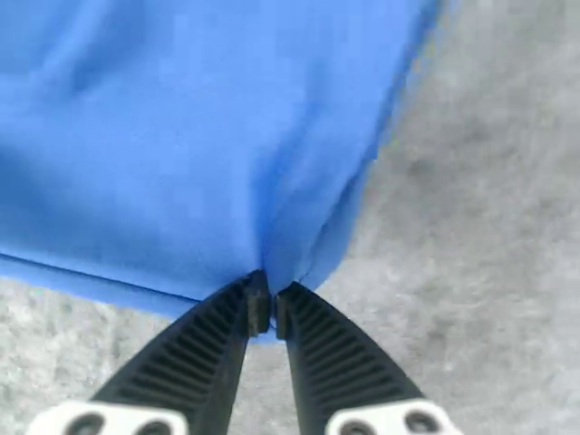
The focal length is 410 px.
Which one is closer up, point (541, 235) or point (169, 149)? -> point (169, 149)
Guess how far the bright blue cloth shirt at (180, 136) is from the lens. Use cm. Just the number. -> 14.0
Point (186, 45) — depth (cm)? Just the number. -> 13.1
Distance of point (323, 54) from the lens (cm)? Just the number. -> 13.3
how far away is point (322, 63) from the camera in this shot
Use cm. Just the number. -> 13.4
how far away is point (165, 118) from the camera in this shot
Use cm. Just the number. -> 13.8
